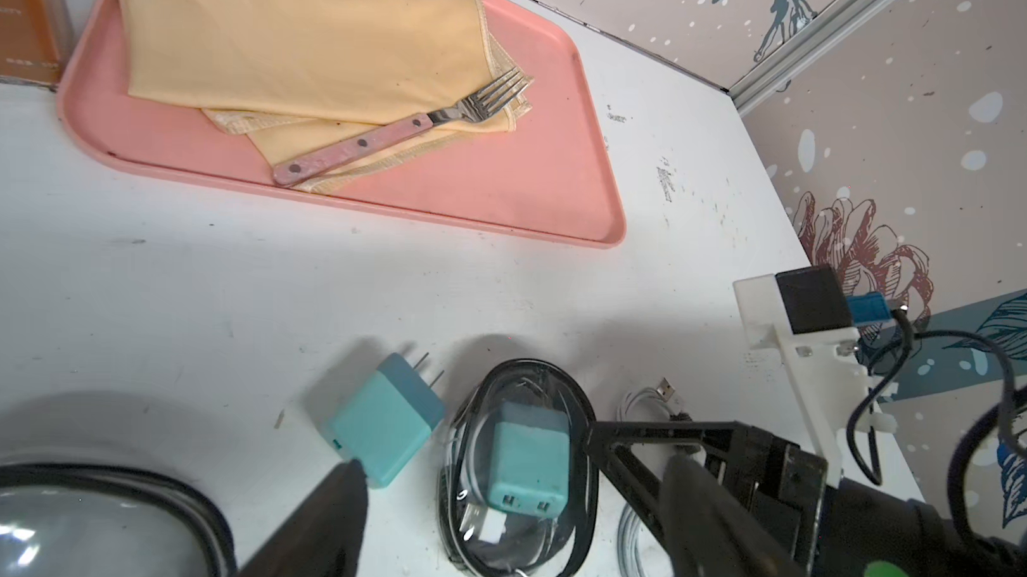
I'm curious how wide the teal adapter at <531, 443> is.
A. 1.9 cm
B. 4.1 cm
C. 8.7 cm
B.
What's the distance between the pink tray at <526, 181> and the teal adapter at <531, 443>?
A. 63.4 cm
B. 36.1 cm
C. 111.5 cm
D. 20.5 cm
D.
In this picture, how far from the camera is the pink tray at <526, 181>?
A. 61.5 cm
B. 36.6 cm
B.
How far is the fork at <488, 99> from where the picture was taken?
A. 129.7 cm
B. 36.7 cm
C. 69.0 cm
B.
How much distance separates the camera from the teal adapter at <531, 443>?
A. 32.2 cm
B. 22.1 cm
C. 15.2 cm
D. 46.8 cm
B.
